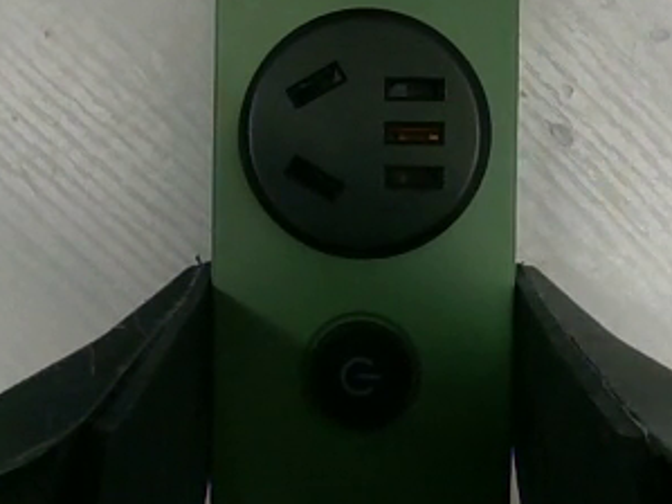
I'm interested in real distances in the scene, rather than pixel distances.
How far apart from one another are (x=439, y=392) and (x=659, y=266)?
2.08 inches

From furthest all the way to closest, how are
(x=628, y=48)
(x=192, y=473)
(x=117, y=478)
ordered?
(x=628, y=48)
(x=192, y=473)
(x=117, y=478)

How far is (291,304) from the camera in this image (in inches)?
5.15

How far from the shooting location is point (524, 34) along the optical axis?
0.506 ft

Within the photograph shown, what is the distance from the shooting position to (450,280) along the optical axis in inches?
5.11

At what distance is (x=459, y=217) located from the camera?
12.9 centimetres

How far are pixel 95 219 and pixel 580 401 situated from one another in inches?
3.93

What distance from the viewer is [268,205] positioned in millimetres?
127

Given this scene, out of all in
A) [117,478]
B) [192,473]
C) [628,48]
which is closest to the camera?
[117,478]

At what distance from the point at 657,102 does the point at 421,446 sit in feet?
0.244

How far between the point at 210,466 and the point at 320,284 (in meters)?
0.031

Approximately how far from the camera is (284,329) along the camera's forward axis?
13.1 cm

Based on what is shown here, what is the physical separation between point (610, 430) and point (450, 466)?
2.12 inches

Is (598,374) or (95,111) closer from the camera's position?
(598,374)

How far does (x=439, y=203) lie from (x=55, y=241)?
7.5cm

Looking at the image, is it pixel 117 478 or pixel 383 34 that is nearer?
pixel 117 478

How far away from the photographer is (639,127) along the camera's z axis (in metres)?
0.155

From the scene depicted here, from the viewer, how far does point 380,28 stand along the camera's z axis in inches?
4.86

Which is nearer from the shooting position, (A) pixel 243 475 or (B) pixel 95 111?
(A) pixel 243 475

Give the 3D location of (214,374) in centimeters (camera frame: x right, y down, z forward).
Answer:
(-1.8, 1.8, 13.2)

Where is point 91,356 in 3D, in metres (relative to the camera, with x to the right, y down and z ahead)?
(-0.028, 0.012, 0.104)

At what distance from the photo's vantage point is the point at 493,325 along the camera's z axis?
0.131 m

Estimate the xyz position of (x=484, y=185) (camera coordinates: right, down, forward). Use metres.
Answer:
(0.022, -0.010, 0.128)
